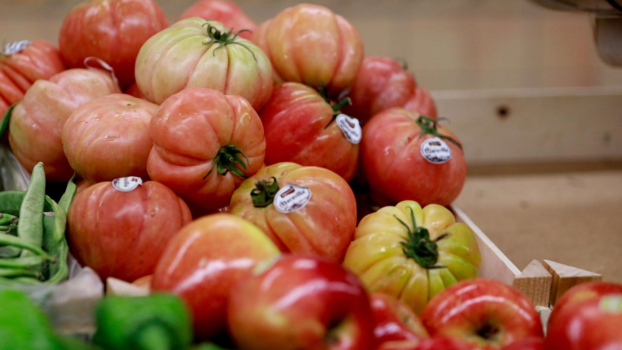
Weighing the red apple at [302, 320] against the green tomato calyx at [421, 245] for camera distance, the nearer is the red apple.
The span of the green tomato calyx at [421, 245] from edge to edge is 3 centimetres.
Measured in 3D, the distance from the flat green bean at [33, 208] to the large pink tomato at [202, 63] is 17 centimetres.
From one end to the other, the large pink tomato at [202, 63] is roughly 10 centimetres.
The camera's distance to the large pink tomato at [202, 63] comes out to 74 centimetres.
